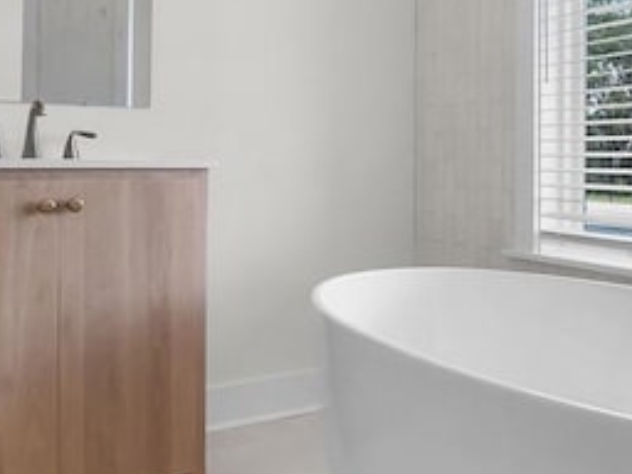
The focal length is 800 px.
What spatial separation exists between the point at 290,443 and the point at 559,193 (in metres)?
1.14

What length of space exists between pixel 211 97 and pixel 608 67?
4.16ft

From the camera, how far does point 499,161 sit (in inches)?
101

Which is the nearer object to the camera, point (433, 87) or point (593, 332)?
point (593, 332)

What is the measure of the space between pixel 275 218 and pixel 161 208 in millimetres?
828

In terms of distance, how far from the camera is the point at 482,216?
2672 mm

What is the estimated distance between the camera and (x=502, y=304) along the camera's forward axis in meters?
2.04

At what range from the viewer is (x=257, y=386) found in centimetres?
279

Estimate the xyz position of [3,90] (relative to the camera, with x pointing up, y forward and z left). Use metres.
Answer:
(0.43, 2.36, 0.88)

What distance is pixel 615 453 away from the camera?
0.96 m

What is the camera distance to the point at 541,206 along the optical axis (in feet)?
8.05

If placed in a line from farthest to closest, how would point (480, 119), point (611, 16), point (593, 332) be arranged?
point (480, 119) → point (611, 16) → point (593, 332)

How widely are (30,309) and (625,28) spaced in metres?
1.73

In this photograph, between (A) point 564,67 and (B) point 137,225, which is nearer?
(B) point 137,225

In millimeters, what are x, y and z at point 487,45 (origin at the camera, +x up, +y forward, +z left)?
(646, 2603, -581)

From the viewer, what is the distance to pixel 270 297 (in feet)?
9.24

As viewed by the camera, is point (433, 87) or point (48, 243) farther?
point (433, 87)

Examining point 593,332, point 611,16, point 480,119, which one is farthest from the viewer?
point 480,119

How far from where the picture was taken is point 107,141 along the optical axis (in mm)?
2508

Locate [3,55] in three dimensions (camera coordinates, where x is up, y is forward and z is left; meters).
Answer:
(0.53, 2.35, 0.88)

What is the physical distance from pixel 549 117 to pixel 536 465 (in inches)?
62.9

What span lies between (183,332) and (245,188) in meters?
0.79

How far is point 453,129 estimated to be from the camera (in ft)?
9.16
